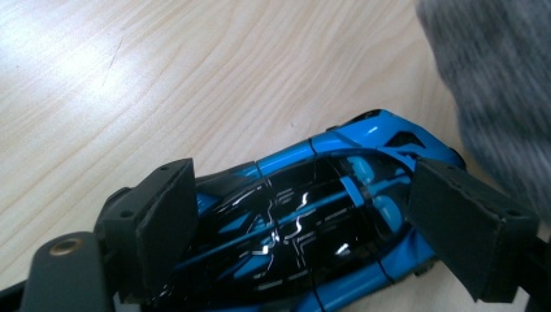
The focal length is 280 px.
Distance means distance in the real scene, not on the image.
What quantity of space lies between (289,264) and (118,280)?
50 millimetres

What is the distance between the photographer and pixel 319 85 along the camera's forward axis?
17.0 centimetres

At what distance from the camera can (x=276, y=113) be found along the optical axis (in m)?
0.159

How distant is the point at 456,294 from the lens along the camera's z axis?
0.372ft

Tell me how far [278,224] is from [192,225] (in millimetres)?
28

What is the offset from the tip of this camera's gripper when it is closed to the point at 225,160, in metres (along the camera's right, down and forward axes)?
(-0.035, -0.005, 0.031)

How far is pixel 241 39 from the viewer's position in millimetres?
190

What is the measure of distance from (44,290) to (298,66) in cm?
16.1

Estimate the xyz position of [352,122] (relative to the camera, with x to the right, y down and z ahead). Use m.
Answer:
(0.034, -0.015, 0.126)

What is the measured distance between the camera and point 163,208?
0.227 feet

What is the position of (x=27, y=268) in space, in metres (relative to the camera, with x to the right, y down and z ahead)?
(-0.105, 0.047, 0.118)

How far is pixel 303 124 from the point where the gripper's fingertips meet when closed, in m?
0.049

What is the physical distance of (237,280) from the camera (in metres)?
0.090

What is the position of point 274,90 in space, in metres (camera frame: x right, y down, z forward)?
(0.000, -0.039, 0.168)

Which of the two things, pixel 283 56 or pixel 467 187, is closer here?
pixel 467 187

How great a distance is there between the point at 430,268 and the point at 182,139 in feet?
0.432

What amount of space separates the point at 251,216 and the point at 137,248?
0.044m

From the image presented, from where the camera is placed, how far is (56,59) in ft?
0.593

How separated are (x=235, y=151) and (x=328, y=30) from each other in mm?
113

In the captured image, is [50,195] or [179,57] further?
[179,57]

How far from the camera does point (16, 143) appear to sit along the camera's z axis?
0.149 m

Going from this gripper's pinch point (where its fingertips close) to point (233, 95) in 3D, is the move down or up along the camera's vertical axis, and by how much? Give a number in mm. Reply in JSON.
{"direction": "up", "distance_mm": 43}

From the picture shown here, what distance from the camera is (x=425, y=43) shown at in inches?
7.44

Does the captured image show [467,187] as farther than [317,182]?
No

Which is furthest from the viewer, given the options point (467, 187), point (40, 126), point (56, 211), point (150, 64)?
point (150, 64)

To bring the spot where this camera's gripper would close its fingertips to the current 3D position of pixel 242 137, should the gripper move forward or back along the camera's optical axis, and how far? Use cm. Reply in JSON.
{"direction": "forward", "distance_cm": 3.8}

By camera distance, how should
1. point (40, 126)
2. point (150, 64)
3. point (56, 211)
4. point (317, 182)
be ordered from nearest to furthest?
point (317, 182) → point (56, 211) → point (40, 126) → point (150, 64)
